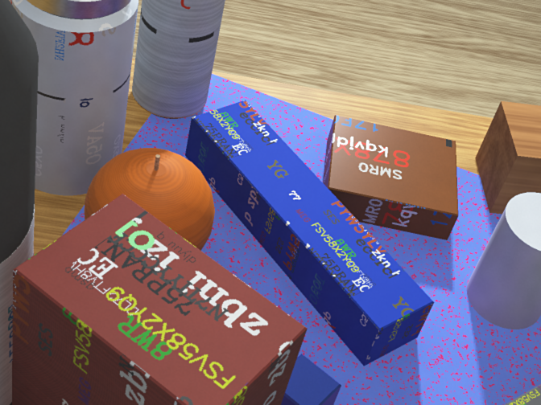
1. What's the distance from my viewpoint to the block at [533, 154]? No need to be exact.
Somewhere near 663 millimeters.
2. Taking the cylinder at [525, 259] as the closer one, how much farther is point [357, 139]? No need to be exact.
I'd say 101 millimeters.
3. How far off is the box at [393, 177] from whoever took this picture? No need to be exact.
I'd say 667 millimeters.
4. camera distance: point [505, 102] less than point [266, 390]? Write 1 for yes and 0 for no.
0
